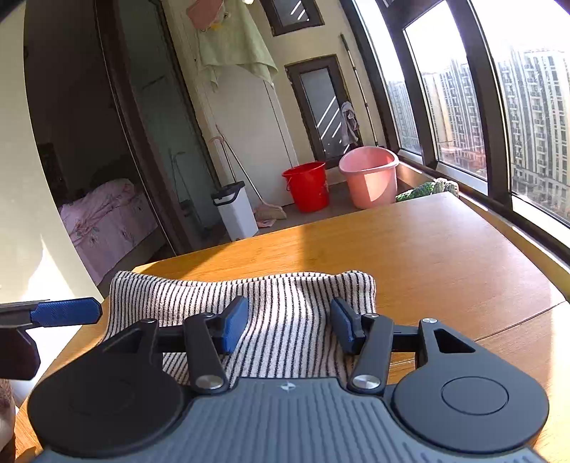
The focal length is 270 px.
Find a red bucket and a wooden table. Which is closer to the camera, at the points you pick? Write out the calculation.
Red bucket: at (308, 185), depth ≈ 189.8 cm
Wooden table: at (428, 249), depth ≈ 24.8 cm
Depths: 24.8 < 189.8
Answer: wooden table
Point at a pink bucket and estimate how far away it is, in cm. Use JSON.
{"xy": [371, 176], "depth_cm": 158.5}
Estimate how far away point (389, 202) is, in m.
1.667
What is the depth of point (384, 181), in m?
1.603
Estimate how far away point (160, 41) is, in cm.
154.5
